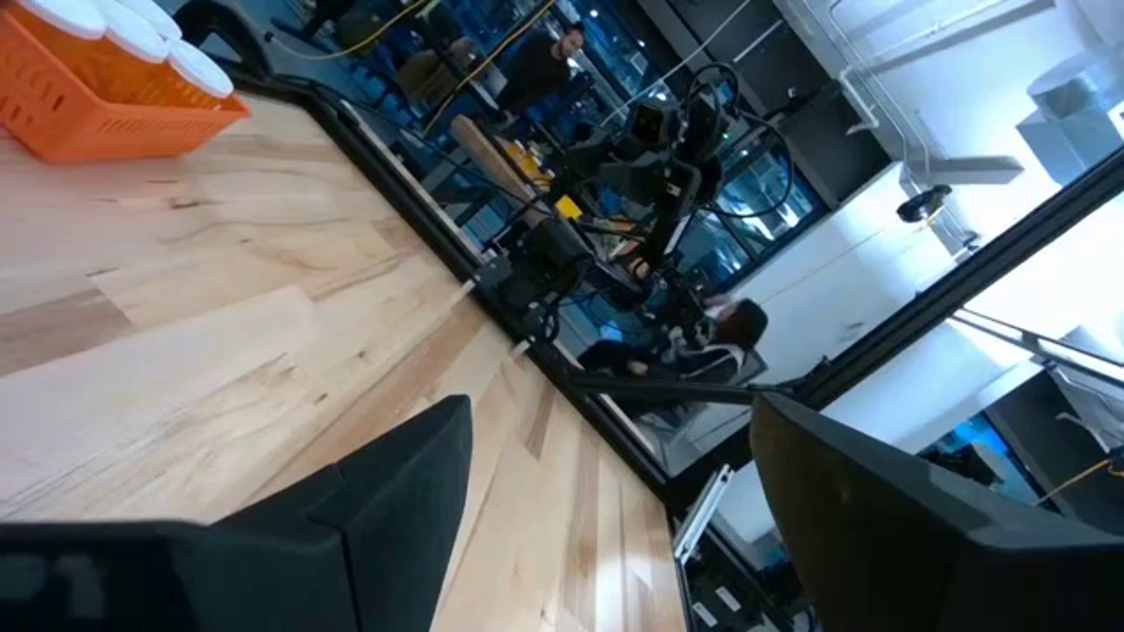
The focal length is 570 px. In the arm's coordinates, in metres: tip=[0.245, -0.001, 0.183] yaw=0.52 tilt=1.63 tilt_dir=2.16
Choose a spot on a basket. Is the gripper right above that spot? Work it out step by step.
Basket: at (76, 129)
Where the gripper would land: below the image
Error right in the image ≈ -0.233 m
Error up in the image ≈ 0.217 m
Image right, in the arm's axes = (cos(yaw), sin(yaw)) = (cos(0.52), sin(0.52)) = (0.868, 0.497)
Image up, in the arm's axes = (-sin(yaw), cos(yaw)) = (-0.497, 0.868)
Move = error right × image right + error up × image up = -0.233 × (0.868, 0.497) + 0.217 × (-0.497, 0.868) = (-0.310, 0.073) m
Target = tip + move = (0.245, -0.001) + (-0.310, 0.073) = (-0.065, 0.072) m
Length of the move = √((-0.310)² + 0.073²) = 0.318 m
Lined up (within 0.02 m)? 0.318 ≥ 0.02, so no
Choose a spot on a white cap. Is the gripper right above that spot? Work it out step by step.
White cap: at (194, 64)
Where the gripper would land: below the image
Error right in the image ≈ -0.261 m
Error up in the image ≈ 0.305 m
Image right, in the arm's axes = (cos(yaw), sin(yaw)) = (cos(0.52), sin(0.52)) = (0.868, 0.497)
Image up, in the arm's axes = (-sin(yaw), cos(yaw)) = (-0.497, 0.868)
Move = error right × image right + error up × image up = -0.261 × (0.868, 0.497) + 0.305 × (-0.497, 0.868) = (-0.378, 0.135) m
Target = tip + move = (0.245, -0.001) + (-0.378, 0.135) = (-0.133, 0.134) m
Length of the move = √((-0.378)² + 0.135²) = 0.401 m
Lined up (within 0.02 m)? 0.401 ≥ 0.02, so no
